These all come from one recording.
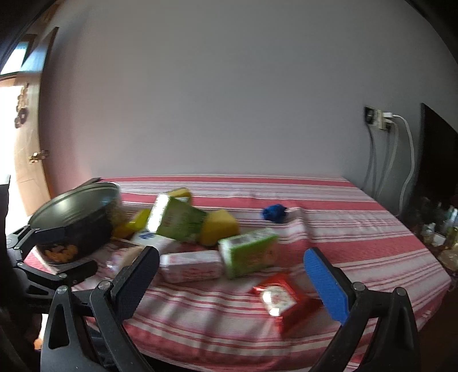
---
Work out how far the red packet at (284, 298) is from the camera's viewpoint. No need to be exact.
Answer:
Approx. 14 centimeters
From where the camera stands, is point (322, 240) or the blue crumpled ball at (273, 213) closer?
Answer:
Point (322, 240)
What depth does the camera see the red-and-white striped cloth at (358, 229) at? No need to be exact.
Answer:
Approx. 27 centimeters
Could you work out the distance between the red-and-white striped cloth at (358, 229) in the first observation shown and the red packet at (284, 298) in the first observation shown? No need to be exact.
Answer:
Approx. 23 centimeters
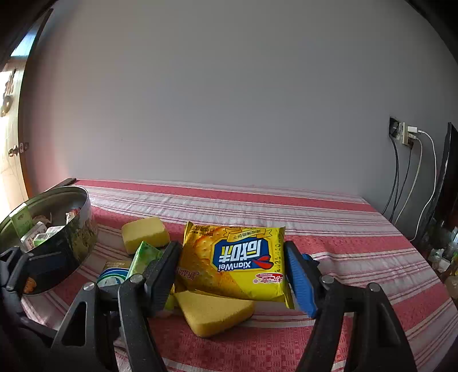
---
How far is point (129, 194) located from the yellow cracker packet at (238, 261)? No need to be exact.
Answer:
Approx. 40 centimeters
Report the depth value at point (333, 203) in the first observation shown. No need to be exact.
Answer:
Approx. 37 centimeters
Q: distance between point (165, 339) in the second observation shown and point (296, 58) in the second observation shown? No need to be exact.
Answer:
Approx. 58 centimeters
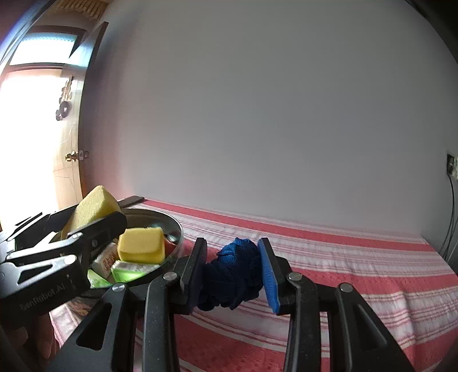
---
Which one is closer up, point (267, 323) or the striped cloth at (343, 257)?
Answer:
Point (267, 323)
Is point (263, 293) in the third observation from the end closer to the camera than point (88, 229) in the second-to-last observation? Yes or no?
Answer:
Yes
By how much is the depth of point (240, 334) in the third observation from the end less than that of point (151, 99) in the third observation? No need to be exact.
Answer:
41 centimeters
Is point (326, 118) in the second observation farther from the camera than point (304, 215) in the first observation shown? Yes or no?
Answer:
Yes
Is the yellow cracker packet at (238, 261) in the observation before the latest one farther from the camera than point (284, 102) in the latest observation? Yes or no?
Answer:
No
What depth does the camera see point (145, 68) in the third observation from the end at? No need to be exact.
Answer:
Approx. 47 centimeters
